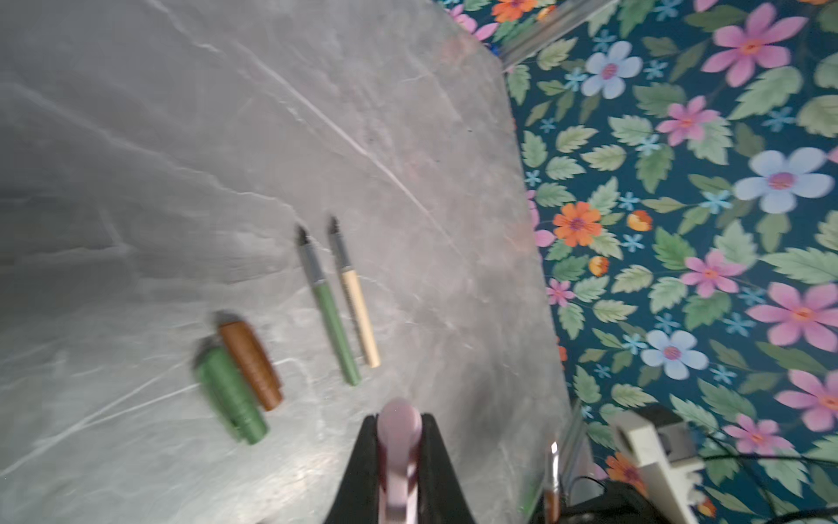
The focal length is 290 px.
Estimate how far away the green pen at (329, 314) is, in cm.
21.3
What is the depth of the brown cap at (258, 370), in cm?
17.2
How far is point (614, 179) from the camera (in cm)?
56.4
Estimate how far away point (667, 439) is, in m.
0.228
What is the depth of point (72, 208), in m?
0.140
